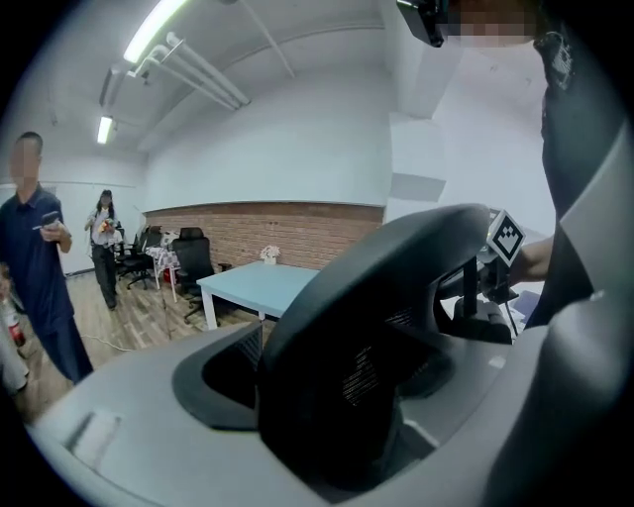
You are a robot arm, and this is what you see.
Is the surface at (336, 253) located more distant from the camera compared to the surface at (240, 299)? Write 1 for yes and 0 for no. 1
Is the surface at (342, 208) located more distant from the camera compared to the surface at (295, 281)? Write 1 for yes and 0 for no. 1
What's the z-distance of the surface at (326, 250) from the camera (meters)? approximately 1.49 m
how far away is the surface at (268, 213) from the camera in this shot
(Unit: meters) approximately 1.61 m
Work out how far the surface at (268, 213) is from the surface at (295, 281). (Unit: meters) approximately 0.89 m
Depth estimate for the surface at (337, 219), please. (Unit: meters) approximately 1.42 m
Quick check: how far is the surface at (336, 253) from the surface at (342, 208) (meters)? approximately 0.44 m
